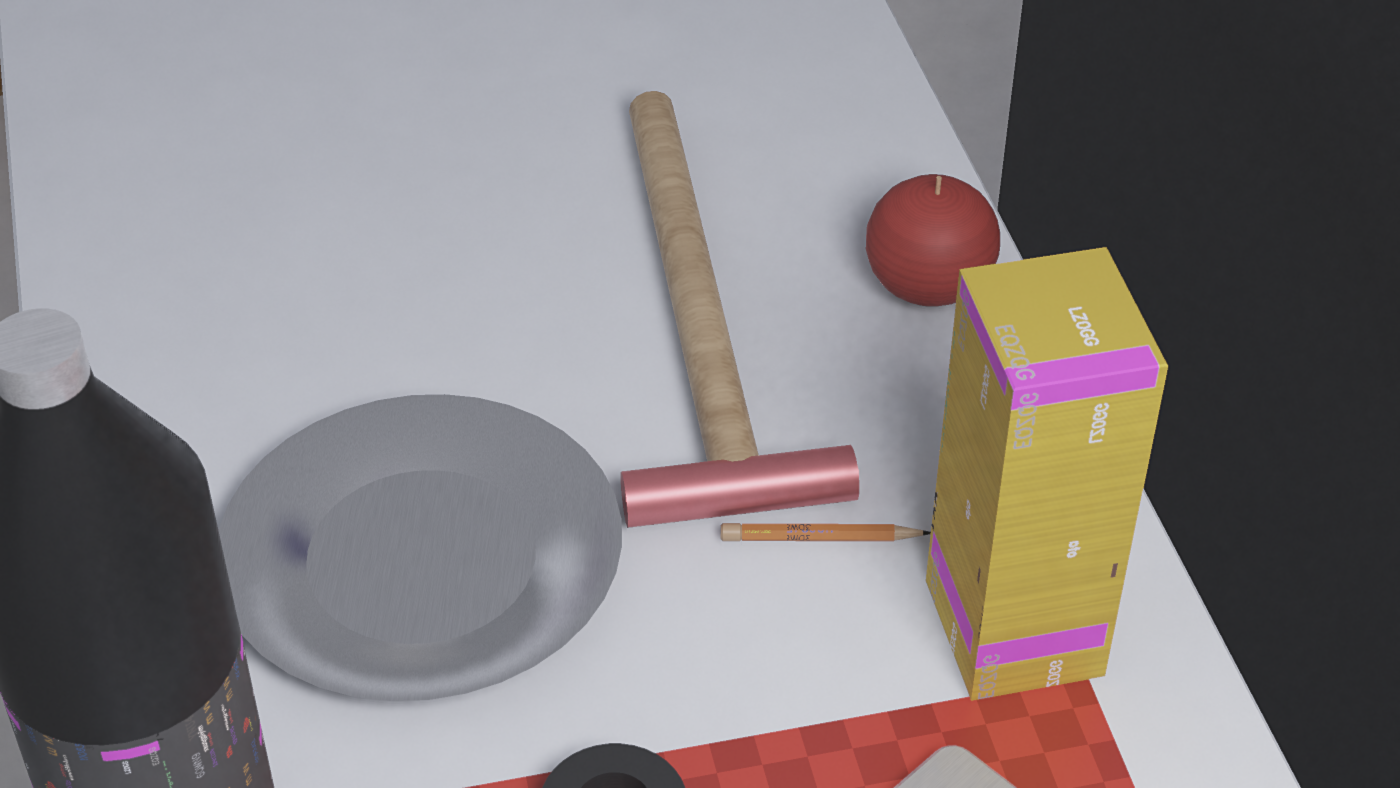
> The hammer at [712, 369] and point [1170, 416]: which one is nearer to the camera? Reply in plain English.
Depth-wise, of the hammer at [712, 369] and point [1170, 416], the nearer is the hammer at [712, 369].
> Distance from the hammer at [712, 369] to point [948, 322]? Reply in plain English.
The segment joining point [948, 322] and the hammer at [712, 369] has a length of 13.8 cm.
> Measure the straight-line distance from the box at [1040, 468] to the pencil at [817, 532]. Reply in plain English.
The box at [1040, 468] and the pencil at [817, 532] are 18.6 cm apart.
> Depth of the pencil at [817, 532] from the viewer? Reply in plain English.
The camera sees the pencil at [817, 532] at a depth of 109.5 cm.
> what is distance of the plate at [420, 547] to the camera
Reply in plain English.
Relative to the camera, the plate at [420, 547] sits at a depth of 109.3 cm.
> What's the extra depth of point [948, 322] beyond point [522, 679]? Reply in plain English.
From the viewpoint, point [948, 322] is farther than point [522, 679] by approximately 16.3 cm.
